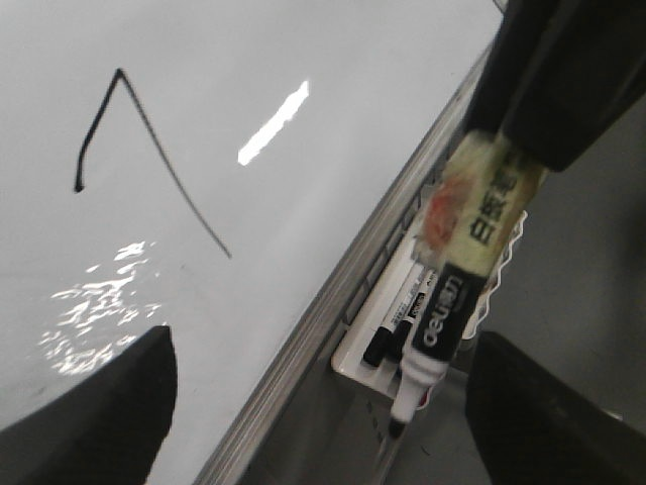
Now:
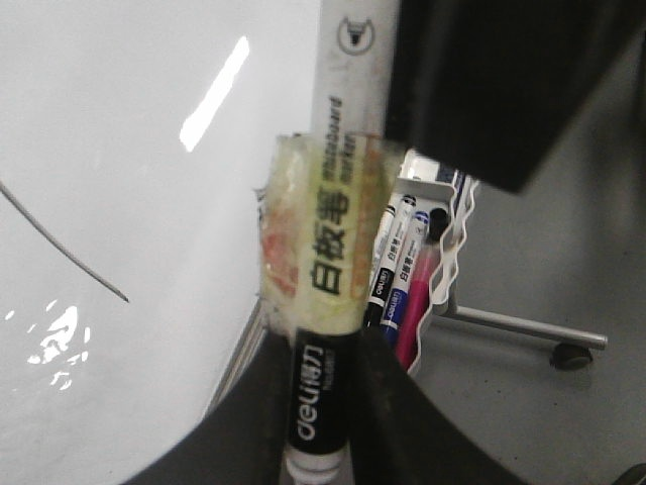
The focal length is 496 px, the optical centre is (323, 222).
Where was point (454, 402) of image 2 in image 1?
[456, 459]
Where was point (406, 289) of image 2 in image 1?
hidden
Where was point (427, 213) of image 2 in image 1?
hidden
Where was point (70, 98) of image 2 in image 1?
[214, 93]
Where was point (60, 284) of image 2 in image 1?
[185, 233]
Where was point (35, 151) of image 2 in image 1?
[185, 128]
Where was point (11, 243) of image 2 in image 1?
[158, 193]
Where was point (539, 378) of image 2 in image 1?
hidden
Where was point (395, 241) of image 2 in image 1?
hidden
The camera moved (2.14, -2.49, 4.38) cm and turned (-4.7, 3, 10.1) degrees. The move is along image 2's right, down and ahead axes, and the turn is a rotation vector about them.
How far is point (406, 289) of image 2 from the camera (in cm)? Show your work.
Same point in image 1: hidden, so can't triangulate
Depth ≈ 41.0 cm
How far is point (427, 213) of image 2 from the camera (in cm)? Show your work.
Same point in image 1: hidden, so can't triangulate
Depth ≈ 44.9 cm
